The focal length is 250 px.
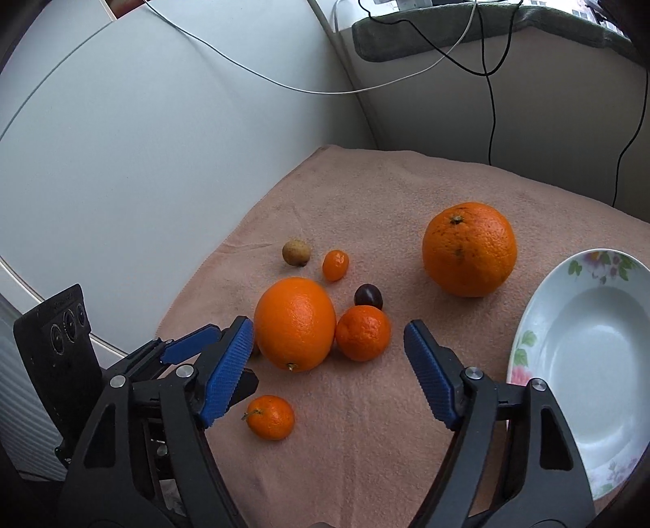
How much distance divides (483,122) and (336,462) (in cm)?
45.8

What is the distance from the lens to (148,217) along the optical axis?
0.26m

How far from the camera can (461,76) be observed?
10.22 inches

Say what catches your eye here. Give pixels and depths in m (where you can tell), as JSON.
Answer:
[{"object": "longan", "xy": [296, 253], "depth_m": 0.257}, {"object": "small mandarin", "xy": [270, 417], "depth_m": 0.148}, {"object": "flowered white plate", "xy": [585, 353]}, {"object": "dark plum", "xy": [368, 295], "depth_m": 0.194}]

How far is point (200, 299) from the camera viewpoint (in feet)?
1.00

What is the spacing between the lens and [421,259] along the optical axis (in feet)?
0.69

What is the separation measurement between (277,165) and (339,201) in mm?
141

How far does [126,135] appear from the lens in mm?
202

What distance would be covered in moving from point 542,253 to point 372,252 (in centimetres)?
16.2

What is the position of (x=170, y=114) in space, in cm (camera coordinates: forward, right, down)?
(23.2, -19.6, -17.9)

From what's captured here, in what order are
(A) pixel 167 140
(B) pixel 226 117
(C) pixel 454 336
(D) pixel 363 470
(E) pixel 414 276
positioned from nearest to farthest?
(D) pixel 363 470, (C) pixel 454 336, (E) pixel 414 276, (A) pixel 167 140, (B) pixel 226 117

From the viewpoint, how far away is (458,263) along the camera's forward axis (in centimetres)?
14.3

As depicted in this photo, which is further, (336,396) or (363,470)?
(336,396)

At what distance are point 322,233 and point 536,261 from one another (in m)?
0.22

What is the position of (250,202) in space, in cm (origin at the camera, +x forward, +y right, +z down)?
(36.6, -11.5, -8.4)

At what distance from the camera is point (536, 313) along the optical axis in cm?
11.4

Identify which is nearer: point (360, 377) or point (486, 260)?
point (486, 260)

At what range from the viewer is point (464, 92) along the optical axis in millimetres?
277
